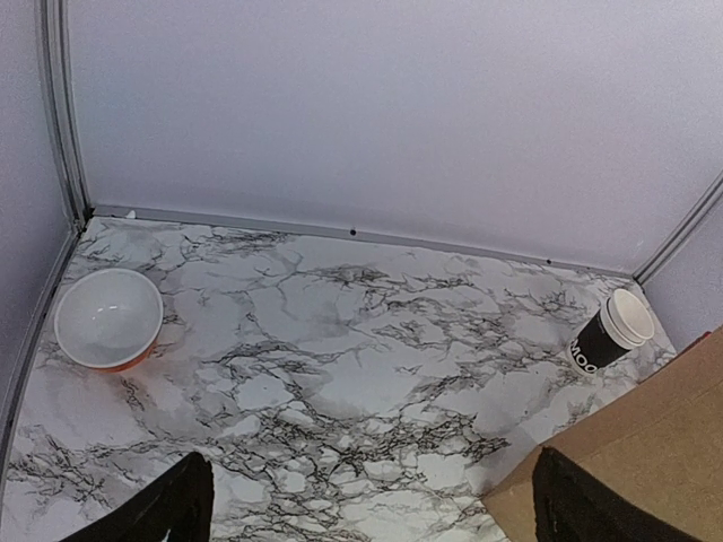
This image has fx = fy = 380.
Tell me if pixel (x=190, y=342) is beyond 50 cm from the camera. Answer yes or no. no
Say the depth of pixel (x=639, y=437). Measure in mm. 195
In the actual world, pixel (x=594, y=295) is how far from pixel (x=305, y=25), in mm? 689
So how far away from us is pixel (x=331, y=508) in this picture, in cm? 31.2
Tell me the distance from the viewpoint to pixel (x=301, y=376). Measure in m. 0.398
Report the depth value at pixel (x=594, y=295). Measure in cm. 67.5
